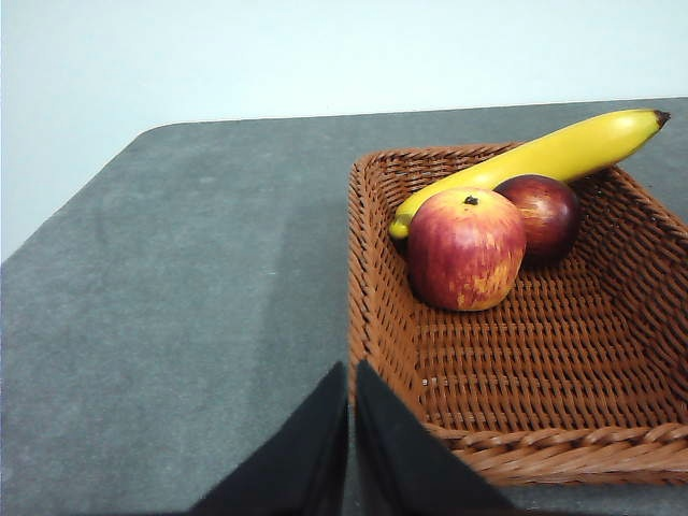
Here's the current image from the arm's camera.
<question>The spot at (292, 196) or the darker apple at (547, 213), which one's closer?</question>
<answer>The darker apple at (547, 213).</answer>
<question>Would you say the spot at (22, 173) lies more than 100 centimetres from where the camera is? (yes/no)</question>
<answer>No.</answer>
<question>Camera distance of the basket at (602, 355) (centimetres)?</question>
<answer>27.5 centimetres.</answer>
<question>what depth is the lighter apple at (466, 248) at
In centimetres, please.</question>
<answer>27.1 centimetres.</answer>
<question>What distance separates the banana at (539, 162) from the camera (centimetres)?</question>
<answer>34.4 centimetres.</answer>
